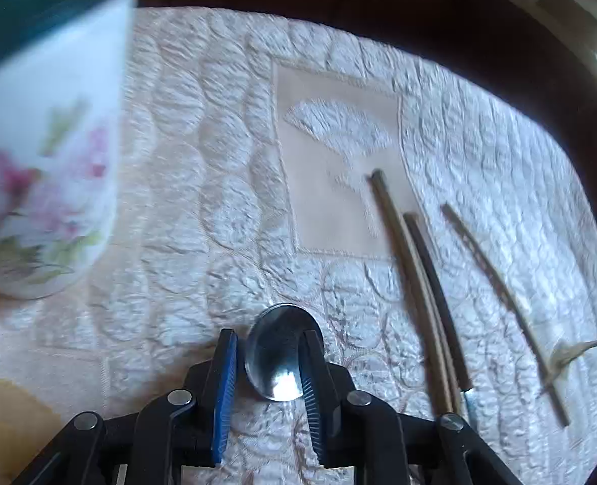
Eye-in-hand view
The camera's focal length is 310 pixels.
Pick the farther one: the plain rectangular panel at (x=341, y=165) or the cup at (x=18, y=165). The plain rectangular panel is farther.
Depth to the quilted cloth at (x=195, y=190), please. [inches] Maybe 6.0 inches.
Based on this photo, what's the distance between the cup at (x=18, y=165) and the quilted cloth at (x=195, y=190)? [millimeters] 107 millimeters or so.
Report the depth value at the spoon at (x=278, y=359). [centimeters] It's about 11.6 centimeters away.
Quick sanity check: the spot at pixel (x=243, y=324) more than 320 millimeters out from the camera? No
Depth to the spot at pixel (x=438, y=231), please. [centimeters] 20.0 centimeters or so.
